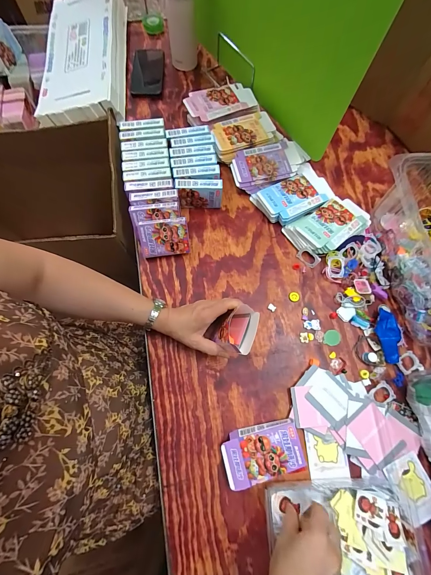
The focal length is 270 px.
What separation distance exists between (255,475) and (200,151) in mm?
590

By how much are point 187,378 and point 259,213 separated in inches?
14.56

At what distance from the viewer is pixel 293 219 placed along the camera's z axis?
1.839 ft

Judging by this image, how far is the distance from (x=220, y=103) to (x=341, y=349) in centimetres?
60.2

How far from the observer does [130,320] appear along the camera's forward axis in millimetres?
432

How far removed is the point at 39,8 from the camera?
4.419 ft

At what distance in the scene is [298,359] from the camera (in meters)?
0.49

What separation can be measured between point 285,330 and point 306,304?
0.226 ft

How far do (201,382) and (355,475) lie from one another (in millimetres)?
285

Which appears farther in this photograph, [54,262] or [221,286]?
[221,286]

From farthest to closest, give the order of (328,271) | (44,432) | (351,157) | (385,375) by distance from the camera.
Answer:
(351,157) > (328,271) > (385,375) > (44,432)

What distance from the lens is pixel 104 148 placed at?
2.164ft

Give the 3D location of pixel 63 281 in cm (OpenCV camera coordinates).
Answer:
(-21.7, -0.9, 38.5)

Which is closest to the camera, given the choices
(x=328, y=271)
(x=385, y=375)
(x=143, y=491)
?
(x=143, y=491)

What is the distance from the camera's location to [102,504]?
37.9cm

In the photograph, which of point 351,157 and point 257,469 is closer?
point 257,469

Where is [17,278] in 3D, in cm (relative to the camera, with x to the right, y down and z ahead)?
(-25.7, -1.2, 35.1)

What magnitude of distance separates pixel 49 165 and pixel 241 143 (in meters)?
0.50

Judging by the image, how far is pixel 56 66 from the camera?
2.311 ft

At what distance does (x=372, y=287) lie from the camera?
1.720 feet

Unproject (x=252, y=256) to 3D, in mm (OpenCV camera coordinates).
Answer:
(76, -64, 552)

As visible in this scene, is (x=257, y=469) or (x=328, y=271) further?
(x=328, y=271)

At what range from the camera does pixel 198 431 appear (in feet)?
1.46
